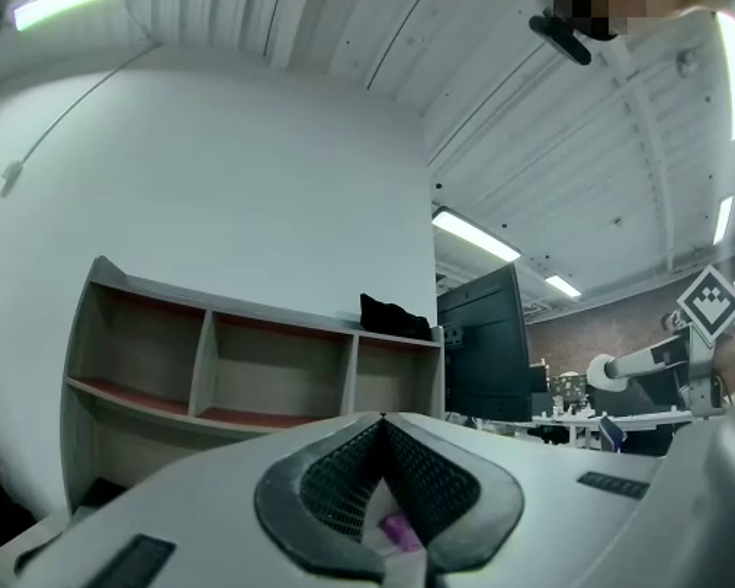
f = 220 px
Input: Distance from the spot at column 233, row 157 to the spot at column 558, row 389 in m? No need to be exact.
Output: 3.0 meters.
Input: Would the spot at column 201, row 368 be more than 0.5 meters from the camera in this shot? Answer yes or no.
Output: No.
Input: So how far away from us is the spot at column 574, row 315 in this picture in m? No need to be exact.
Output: 3.5 meters.
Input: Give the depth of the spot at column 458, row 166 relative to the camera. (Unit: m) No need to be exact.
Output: 1.7 meters.
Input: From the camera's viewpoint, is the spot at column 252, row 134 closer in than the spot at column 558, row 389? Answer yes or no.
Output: Yes.
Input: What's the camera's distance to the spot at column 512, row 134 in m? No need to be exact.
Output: 1.3 meters.
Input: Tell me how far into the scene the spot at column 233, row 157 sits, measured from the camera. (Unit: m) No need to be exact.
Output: 0.6 meters.
